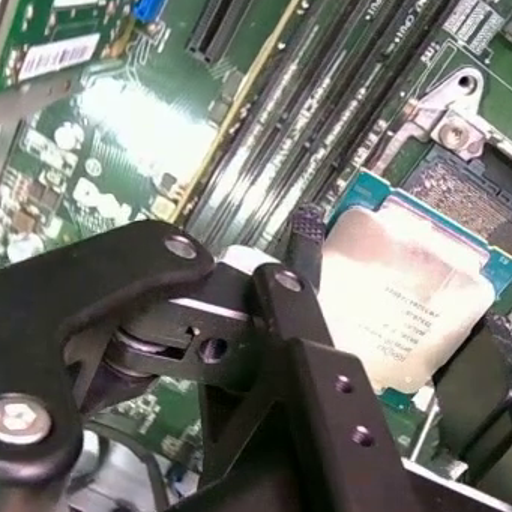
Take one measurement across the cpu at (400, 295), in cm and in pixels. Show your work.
Physical span ≈ 4.2 cm
Opposite edges: (323, 245), (465, 337)
Span in the image = √((465 - 323)² + (337 - 245)²) = 169 px
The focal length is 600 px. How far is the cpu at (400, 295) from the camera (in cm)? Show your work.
Distance = focal length · physical span / span in the image = 600 · 4.2 / 169 = 14.9 cm
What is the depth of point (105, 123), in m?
0.185
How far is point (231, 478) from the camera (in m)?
0.073
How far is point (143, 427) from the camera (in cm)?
24.9
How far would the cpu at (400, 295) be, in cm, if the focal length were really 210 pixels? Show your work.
Distance = focal length · physical span / span in the image = 210 · 4.2 / 169 = 5.2 cm
